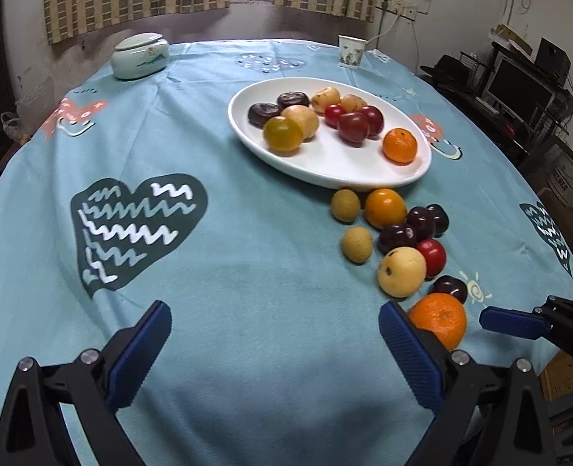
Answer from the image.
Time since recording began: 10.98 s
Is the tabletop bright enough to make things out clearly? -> Yes, the tabletop is well lit and the things on it are easy to make out.
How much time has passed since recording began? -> 10.98 s have passed since recording began.
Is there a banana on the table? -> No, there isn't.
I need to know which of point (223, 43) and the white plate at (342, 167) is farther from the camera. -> point (223, 43)
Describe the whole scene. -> A table is covered with a blue patterned cloth, and a white dish holding round, fruit-like items sits toward the back. More of these items in orange, red, tan and dark colours lie on the cloth near the dish, with a lidded jar and a cup at the far end. Black gripper parts with dark blue pads reach in from the bottom of the view.
